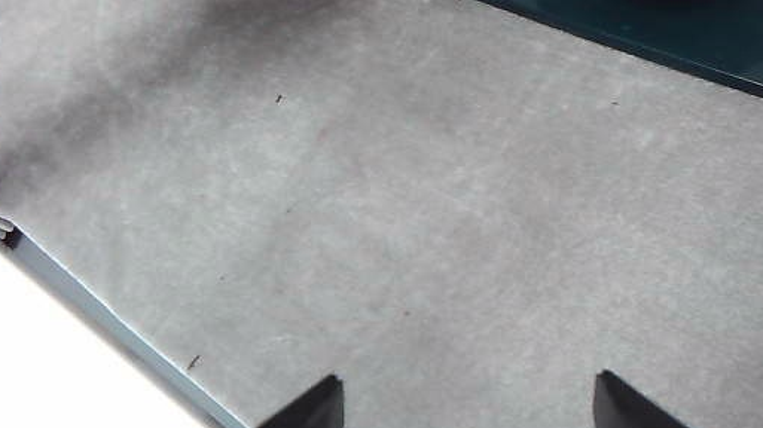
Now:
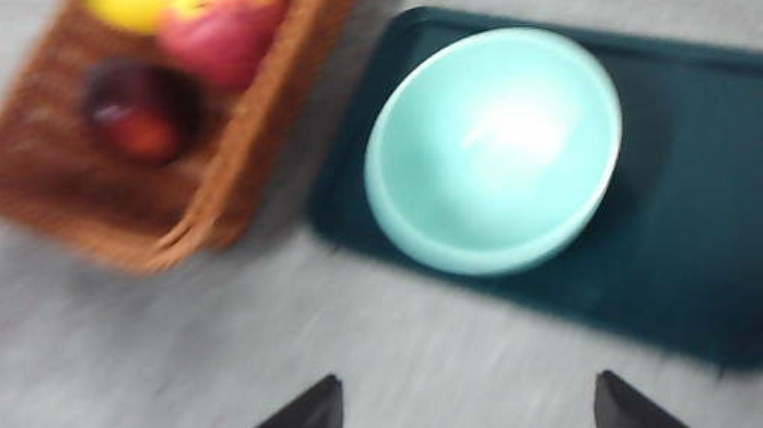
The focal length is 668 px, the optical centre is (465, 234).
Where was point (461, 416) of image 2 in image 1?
[565, 148]
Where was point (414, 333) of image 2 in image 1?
[530, 73]
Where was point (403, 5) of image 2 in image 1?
out of view
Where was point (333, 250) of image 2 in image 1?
out of view
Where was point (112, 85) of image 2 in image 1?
out of view
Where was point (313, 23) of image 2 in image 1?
out of view
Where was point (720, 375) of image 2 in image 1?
out of view
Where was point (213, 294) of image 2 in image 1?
[337, 25]
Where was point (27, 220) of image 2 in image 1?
out of view
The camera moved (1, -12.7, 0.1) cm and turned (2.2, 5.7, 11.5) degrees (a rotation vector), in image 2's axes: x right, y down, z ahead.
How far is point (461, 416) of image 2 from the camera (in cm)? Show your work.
In image 1: (565, 148)
Lens distortion: small
Without the rotation = (565, 148) rotated by (-2.2, -5.7, -11.5) degrees = (482, 163)
Shift in y = 163 - 416 = -253 px
Pixels from centre = 163 - 234 = -71 px
Depth = (focal length * move down - pixels from centre * move ahead) / shift = (668 * (-12.7) - (-71) * 0.1) / (-253) = (-8483.6 - (-7.1)) / (-253) = -8476.5 / (-253) = 33.5 cm
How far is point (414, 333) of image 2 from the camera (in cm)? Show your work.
In image 1: (530, 73)
Lens distortion: small
Without the rotation = (530, 73) rotated by (-2.2, -5.7, -11.5) degrees = (433, 97)
Shift in y = 97 - 333 = -236 px
Pixels from centre = 97 - 234 = -137 px
Depth = (focal length * move down - pixels from centre * move ahead) / shift = (668 * (-12.7) - (-137) * 0.1) / (-236) = (-8483.6 - (-13.7)) / (-236) = -8469.9 / (-236) = 35.9 cm
